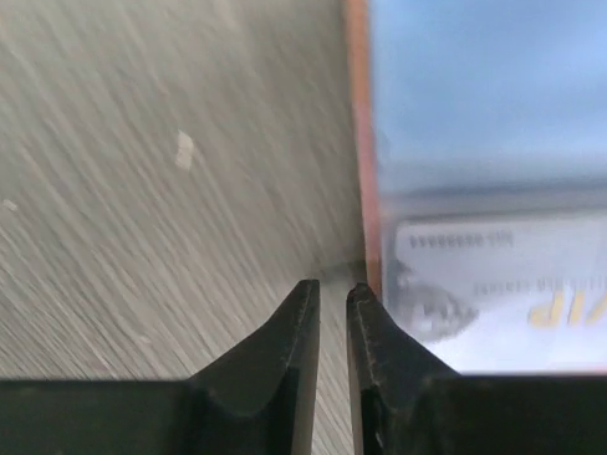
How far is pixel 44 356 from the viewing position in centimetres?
18.2

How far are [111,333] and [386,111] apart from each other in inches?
4.42

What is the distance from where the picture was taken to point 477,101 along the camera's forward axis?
4.63 inches

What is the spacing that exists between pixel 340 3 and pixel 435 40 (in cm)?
2.1

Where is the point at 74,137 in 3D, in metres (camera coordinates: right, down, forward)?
(-0.055, -0.022, 0.134)

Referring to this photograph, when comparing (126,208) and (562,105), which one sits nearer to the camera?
(562,105)

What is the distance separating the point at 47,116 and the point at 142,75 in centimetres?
2.7

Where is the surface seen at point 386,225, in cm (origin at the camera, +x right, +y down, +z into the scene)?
(2.2, 0.0, 14.0)

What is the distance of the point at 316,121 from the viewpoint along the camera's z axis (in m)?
0.126

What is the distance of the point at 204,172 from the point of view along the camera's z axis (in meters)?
0.137

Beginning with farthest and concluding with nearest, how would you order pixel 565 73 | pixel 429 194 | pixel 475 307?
pixel 475 307 → pixel 429 194 → pixel 565 73

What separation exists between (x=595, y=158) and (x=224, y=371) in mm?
99

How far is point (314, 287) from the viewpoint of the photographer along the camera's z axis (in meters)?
0.140

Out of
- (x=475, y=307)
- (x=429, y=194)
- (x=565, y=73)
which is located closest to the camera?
(x=565, y=73)

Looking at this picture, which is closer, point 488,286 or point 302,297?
point 302,297

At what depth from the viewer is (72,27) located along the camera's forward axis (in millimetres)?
118

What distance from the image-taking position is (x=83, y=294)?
0.164 m

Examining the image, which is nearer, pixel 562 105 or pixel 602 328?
pixel 562 105

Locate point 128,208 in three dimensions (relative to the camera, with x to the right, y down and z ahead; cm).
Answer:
(-4.6, -0.5, 14.5)

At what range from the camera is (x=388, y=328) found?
0.104 metres

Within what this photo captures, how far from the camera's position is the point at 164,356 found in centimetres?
17.8

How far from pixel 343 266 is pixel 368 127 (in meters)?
0.043

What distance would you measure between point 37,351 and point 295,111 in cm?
12.1
